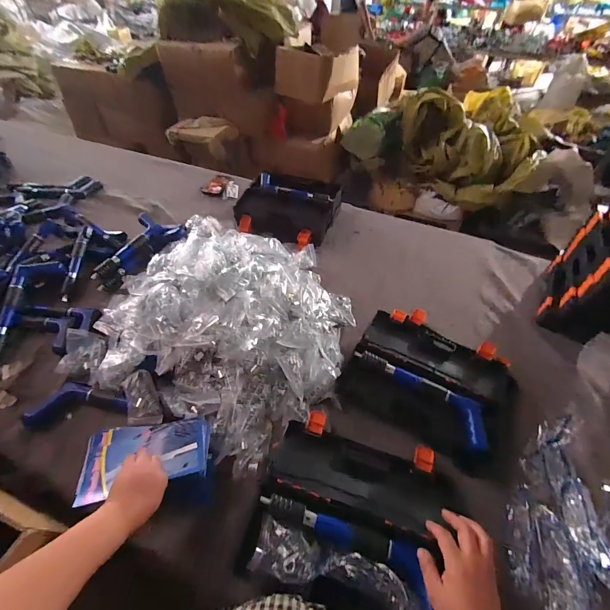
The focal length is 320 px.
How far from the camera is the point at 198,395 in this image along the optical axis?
70.7 cm

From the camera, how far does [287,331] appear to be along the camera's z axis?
79.2cm

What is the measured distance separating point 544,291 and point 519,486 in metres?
0.628

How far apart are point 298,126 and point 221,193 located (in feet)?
4.618

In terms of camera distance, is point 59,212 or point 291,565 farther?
point 59,212

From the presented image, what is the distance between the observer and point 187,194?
1.387 metres

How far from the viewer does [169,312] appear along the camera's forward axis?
75.4 cm

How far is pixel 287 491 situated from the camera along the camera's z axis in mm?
542

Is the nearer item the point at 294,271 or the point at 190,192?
the point at 294,271

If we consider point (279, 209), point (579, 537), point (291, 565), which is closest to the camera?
point (291, 565)

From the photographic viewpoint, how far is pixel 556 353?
819mm

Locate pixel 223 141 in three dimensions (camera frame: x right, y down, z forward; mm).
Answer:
(-577, -1156, 2234)

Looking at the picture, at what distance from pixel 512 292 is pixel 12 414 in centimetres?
140.9

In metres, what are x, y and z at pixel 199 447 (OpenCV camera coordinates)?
(-0.205, 0.278, 0.617)

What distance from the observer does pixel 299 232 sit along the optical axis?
1.124 m

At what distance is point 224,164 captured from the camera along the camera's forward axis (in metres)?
2.323

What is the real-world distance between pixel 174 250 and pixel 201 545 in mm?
796

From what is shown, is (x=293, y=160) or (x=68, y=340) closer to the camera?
(x=68, y=340)

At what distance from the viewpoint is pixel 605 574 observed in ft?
1.540

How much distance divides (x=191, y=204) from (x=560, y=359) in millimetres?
1373

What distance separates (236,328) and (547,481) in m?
0.717

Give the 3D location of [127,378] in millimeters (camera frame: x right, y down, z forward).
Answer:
(-394, 164, 704)

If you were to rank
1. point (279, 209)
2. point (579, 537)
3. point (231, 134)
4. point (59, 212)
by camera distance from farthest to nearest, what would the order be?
1. point (231, 134)
2. point (59, 212)
3. point (279, 209)
4. point (579, 537)
